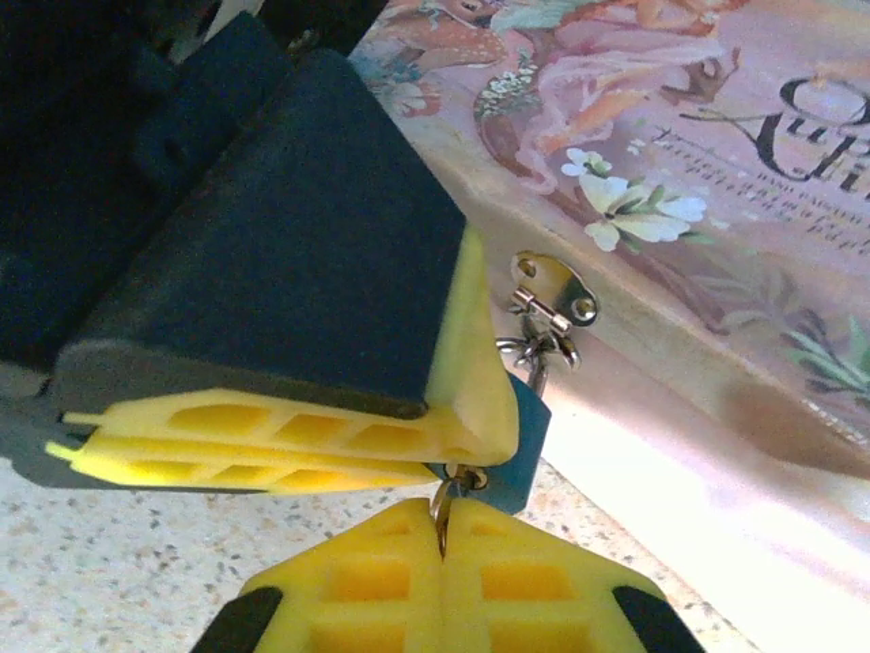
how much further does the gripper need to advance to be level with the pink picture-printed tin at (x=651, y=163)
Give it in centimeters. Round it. Roughly 6cm
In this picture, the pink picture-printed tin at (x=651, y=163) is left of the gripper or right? Right
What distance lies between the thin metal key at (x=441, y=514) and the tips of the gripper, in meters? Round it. Roughly 0.01m
